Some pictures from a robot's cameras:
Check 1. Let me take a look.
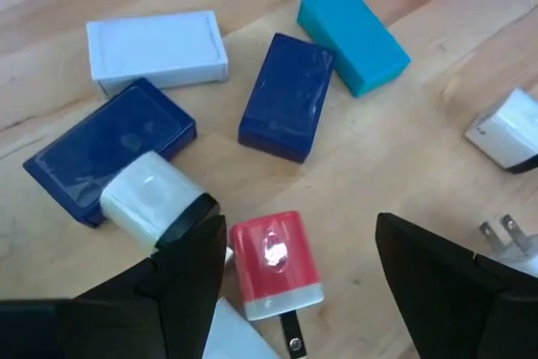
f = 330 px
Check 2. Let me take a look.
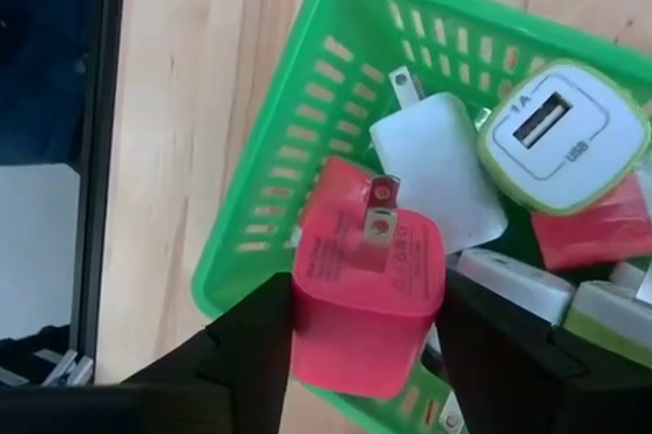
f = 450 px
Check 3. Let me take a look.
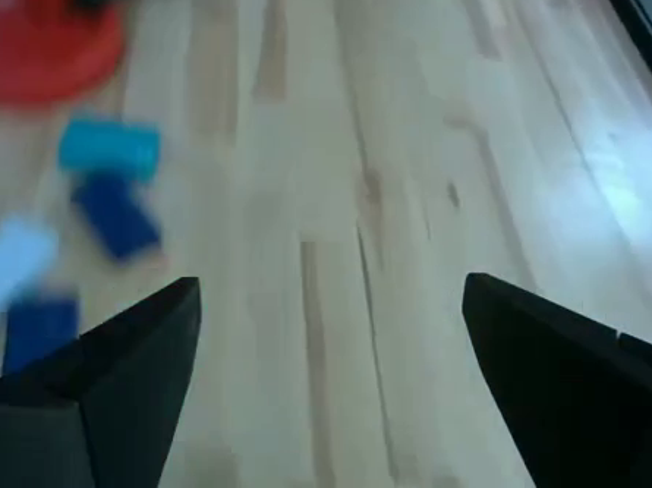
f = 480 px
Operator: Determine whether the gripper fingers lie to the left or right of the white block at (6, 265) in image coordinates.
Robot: right
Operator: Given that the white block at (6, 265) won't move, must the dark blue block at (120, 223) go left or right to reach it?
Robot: left
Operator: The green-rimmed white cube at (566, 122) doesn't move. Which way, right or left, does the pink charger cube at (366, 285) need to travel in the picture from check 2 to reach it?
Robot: right
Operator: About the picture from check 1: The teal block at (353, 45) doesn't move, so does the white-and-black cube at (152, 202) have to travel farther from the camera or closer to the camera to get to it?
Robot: farther
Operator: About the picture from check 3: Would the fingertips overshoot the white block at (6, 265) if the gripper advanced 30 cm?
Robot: yes
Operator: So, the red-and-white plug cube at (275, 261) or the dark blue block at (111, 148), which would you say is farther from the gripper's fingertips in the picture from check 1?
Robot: dark blue block
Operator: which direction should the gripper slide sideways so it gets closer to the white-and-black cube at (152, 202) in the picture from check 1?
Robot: left
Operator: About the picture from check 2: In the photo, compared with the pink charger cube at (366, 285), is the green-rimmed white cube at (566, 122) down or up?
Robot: up
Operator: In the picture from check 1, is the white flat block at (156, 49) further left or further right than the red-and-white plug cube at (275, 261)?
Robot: left
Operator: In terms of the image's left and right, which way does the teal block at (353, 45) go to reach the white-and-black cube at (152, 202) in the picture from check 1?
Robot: left
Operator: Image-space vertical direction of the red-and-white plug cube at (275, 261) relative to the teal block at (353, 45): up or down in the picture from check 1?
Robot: down
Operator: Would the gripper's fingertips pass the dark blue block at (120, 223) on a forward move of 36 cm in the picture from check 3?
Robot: yes
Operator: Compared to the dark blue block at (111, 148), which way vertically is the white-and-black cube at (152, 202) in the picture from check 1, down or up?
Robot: down
